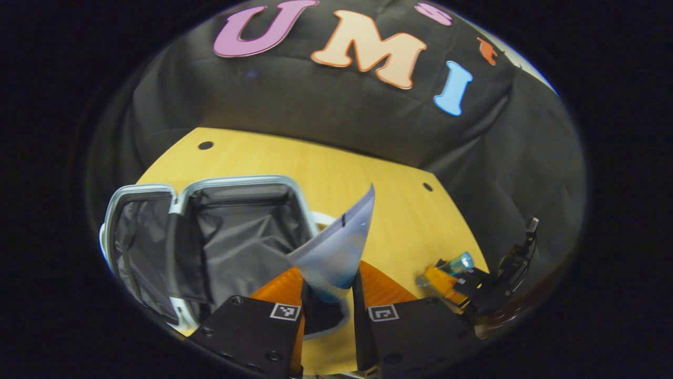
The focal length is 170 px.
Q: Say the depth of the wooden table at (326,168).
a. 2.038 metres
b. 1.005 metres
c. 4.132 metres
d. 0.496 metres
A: d. 0.496 metres
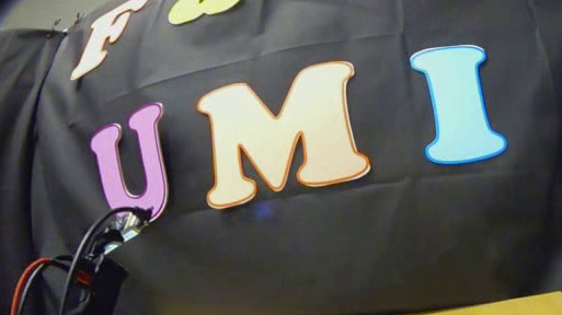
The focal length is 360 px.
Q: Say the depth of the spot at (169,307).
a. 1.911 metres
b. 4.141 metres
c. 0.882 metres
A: c. 0.882 metres
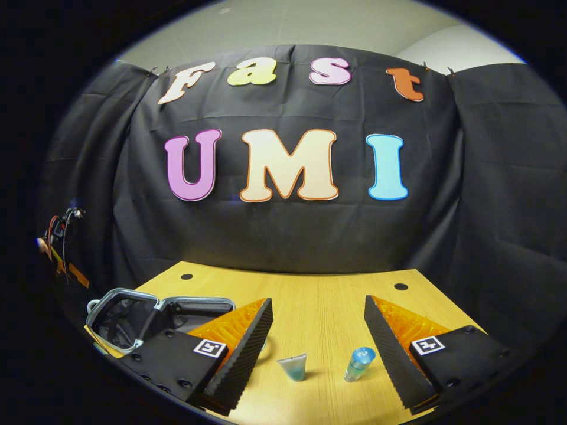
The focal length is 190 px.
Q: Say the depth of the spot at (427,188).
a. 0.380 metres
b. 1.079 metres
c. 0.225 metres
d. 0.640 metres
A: d. 0.640 metres
